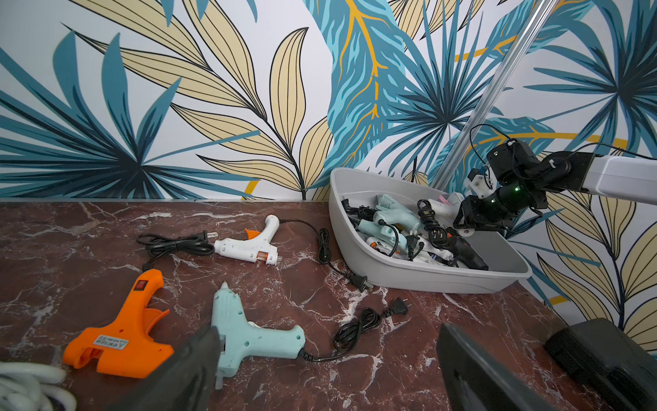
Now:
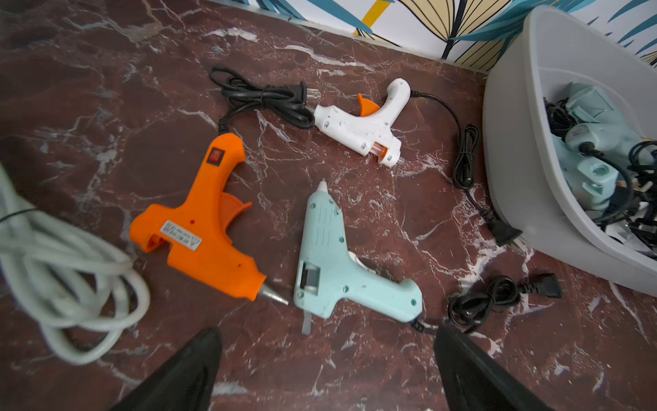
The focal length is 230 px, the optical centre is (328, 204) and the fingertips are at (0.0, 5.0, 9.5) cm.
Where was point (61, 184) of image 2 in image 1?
out of view
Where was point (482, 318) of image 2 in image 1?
[355, 338]
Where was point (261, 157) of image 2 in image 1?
[176, 282]
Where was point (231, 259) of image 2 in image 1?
[153, 348]
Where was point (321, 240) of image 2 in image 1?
[224, 317]
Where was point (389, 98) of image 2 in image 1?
[266, 226]
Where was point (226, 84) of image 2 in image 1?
[149, 242]
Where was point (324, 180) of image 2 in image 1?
[225, 282]
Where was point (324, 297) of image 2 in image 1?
[230, 353]
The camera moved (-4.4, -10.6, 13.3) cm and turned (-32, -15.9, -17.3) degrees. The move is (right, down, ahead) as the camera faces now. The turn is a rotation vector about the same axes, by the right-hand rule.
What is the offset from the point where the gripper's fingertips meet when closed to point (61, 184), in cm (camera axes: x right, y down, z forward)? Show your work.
Match in image 1: out of view, so can't triangulate
Depth ≈ 17.7 cm
Right of the camera = (x - centre x) × depth / focal length = (61 - 328) × 17.7 / 230 = -20.5 cm
Down from the camera = (y - centre y) × depth / focal length = (184 - 204) × 17.7 / 230 = -1.5 cm
Offset = (right, down, depth) - fingertips = (-20.5, -1.5, 17.7) - (0.0, 5.0, 9.5) = (-20.5, -6.5, 8.2) cm
Between the fingers? no
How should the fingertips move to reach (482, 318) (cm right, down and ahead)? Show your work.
Match in image 1: (355, 338)
Lens distortion: small
Without the rotation = (355, 338) rotated by (32, 15.9, 17.3) degrees = (395, 212)
Parallax in y = 212 - 318 = -106 px
Pixels from centre = 212 - 204 = 8 px
Depth = (focal length × move down - pixels from centre × move ahead) / parallax = (230 × (-10.6) - 8 × 13.3) / (-106) = (-2438 - 106.4) / (-106) = -2544.4 / (-106) = 24.0 cm
Right of the camera ≈ 16.1 cm
Down from the camera ≈ 11.2 cm
Offset = (right, down, depth) - fingertips = (16.1, 11.2, 24.0) - (0.0, 5.0, 9.5) = (16.1, 6.2, 14.5) cm
Between the fingers? no
